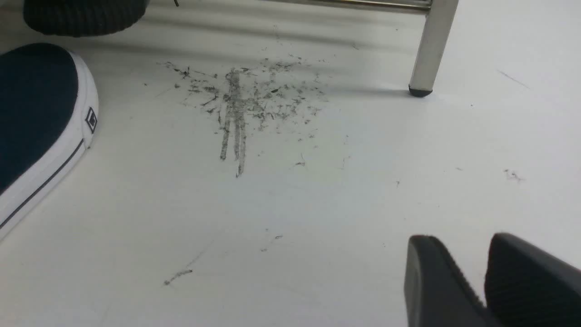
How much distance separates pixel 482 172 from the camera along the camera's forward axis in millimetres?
337

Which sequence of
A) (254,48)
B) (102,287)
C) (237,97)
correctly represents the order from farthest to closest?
(254,48) > (237,97) > (102,287)

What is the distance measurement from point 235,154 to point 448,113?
0.21m

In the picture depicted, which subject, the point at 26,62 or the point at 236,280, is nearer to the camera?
the point at 236,280

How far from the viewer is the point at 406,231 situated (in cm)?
29.4

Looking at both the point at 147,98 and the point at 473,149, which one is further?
the point at 147,98

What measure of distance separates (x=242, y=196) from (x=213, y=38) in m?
0.28

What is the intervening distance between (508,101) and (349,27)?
0.737 feet

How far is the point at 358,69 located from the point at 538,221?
9.57 inches

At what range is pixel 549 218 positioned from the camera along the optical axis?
0.30 m

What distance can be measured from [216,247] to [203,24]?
36.6cm

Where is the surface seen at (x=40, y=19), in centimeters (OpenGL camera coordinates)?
(-26.7, 15.7, -42.6)

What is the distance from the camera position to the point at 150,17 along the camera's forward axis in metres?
0.57

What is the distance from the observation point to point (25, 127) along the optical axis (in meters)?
0.32

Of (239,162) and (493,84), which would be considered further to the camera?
(493,84)

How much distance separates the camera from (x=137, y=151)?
361 millimetres

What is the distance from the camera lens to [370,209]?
1.017 feet

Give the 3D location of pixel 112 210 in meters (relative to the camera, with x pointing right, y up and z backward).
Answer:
(-0.140, -0.030, -0.311)

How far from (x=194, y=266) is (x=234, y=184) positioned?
0.08 meters

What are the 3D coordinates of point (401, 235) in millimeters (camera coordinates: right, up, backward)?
(72, -46, -291)

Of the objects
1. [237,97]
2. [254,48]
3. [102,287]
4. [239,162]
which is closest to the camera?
[102,287]

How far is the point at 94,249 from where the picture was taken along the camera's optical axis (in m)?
0.29

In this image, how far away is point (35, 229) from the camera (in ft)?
0.98
